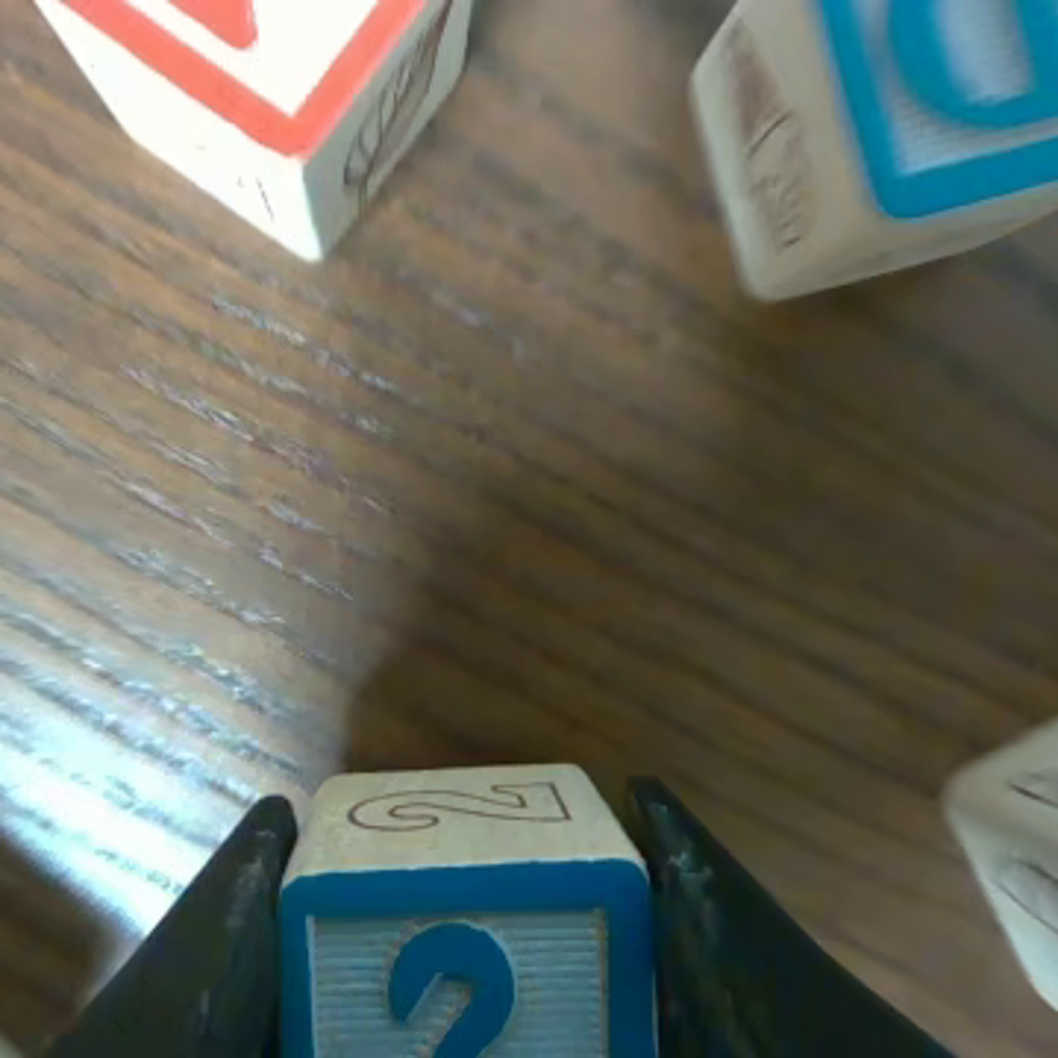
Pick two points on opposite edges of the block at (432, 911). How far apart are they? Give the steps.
Actual size ≈ 3.0 cm
Opposite edges: (280, 911), (650, 911)
Apparent size = 650 − 280 = 370 px
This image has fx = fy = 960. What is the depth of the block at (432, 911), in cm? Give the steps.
Depth = focal length × actual size ÷ apparent size = 960 × 3.0 ÷ 370 = 7.8 cm
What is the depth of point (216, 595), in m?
0.110
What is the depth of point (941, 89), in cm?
8.4
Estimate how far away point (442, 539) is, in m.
0.111
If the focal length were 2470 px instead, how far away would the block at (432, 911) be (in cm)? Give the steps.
Depth = focal length × actual size ÷ apparent size = 2470 × 3.0 ÷ 370 = 20.0 cm
